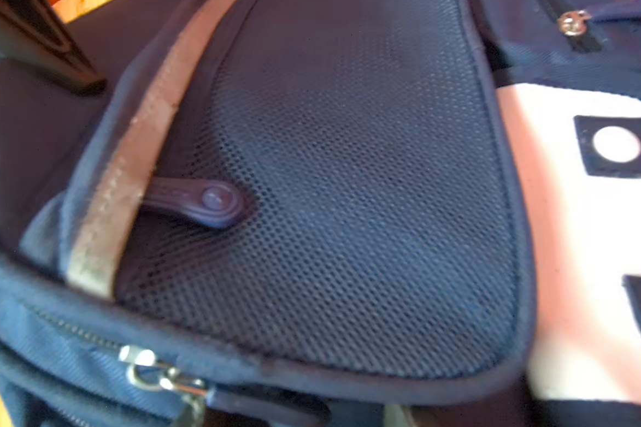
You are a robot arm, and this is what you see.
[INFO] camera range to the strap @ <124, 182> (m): 0.083
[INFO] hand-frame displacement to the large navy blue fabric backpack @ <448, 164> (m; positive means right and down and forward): (+0.044, -0.042, +0.036)
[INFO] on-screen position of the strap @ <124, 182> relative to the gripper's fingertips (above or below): above
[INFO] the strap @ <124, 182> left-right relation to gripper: left
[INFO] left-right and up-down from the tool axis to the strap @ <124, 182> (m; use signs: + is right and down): (-0.039, -0.049)
